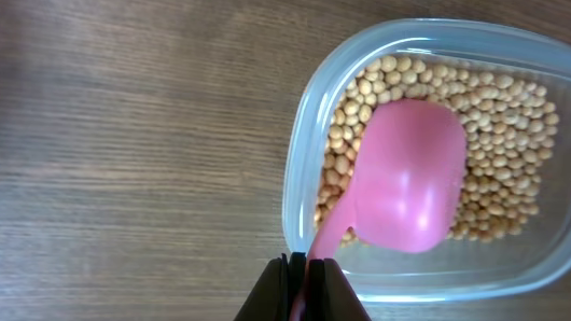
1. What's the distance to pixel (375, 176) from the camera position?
Roughly 15.7 cm.
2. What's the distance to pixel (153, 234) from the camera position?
Roughly 19.8 cm.
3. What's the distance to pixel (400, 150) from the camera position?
Roughly 15.4 cm.
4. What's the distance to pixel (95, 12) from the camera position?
Roughly 15.8 cm.
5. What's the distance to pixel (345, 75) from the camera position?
Roughly 11.9 cm.
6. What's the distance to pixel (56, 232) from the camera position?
Roughly 18.6 cm.
